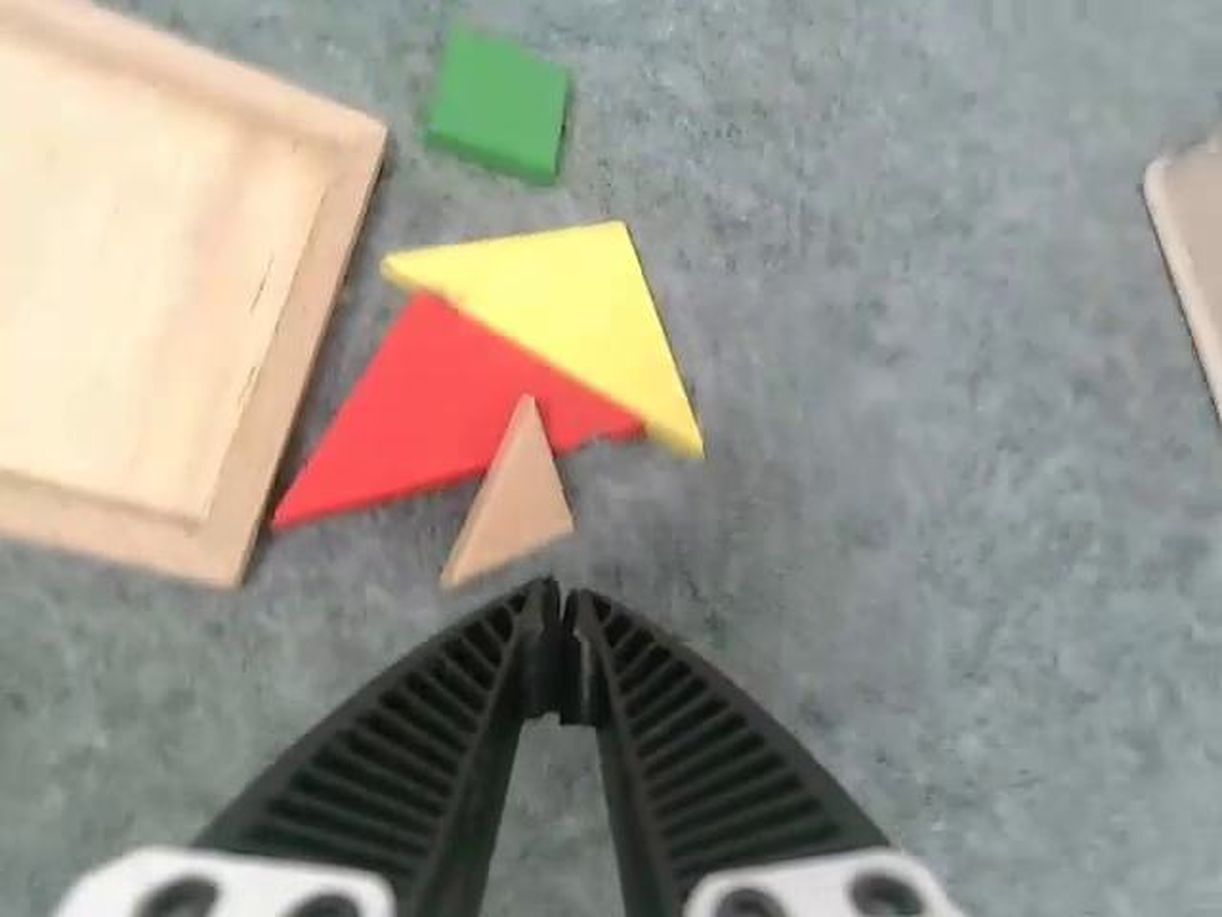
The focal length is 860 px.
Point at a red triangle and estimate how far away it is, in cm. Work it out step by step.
Position in the image: (411, 436)
Opposite edges: (410, 300), (459, 479)
Size in pixels = sqrt((459 - 410)^2 + (479 - 300)^2) = 186 px
Real size ≈ 4.8 cm
Distance = focal length * real size / size in pixels = 860 * 4.8 / 186 = 22.2 cm
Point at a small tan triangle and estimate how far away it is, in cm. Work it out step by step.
Position in the image: (512, 501)
Opposite edges: (479, 487), (571, 529)
Size in pixels = sqrt((571 - 479)^2 + (529 - 487)^2) = 101 px
Real size ≈ 2.5 cm
Distance = focal length * real size / size in pixels = 860 * 2.5 / 101 = 21.3 cm
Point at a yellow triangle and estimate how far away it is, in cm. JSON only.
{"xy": [564, 306], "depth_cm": 23.4}
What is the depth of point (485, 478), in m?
0.21
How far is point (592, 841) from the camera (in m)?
0.20
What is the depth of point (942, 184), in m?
0.31
